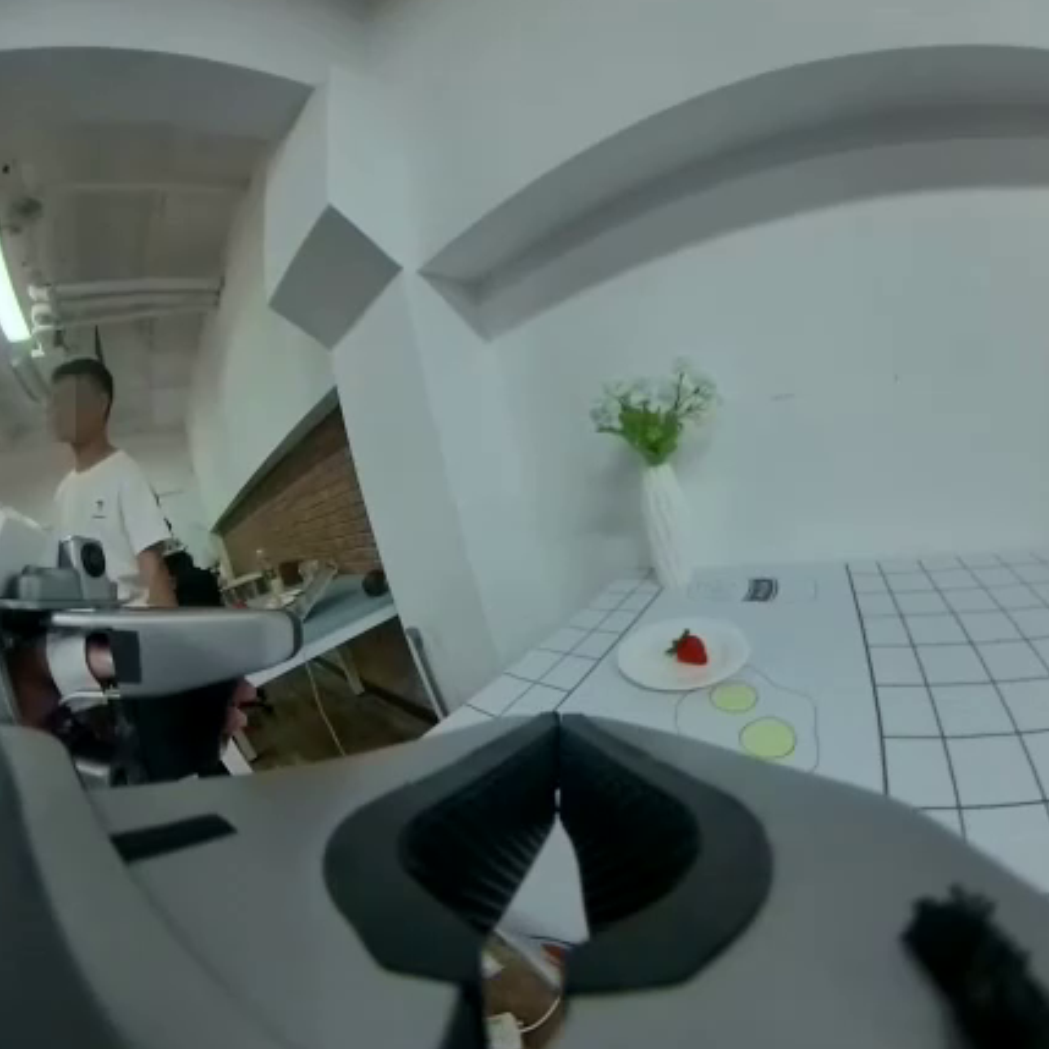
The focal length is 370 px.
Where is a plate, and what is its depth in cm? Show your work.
Pixel: (646, 668)
Endpoints: (617, 654), (749, 654)
Size in pixels = 749 − 617 = 132 px
Real size ≈ 15.2 cm
Distance = focal length × real size / size in pixels = 370 × 15.2 / 132 = 42.6 cm
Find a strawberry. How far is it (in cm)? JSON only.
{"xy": [688, 646], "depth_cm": 38.7}
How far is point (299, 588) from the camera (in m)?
1.44
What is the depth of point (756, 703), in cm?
30.4
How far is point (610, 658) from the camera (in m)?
0.45
